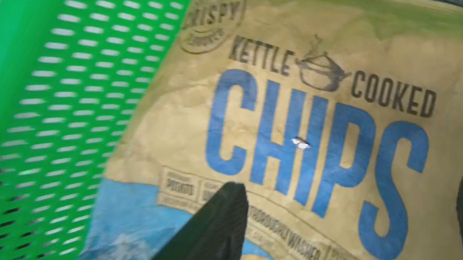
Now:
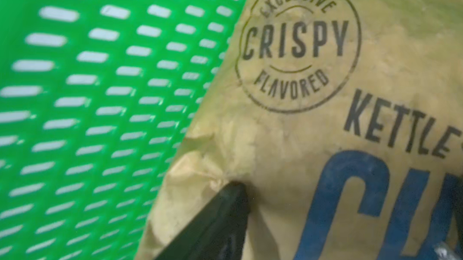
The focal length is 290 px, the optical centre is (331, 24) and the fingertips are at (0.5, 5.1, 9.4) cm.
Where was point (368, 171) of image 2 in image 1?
[243, 81]
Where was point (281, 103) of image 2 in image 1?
[197, 48]
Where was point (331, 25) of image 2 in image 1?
[230, 5]
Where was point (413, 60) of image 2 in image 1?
[271, 17]
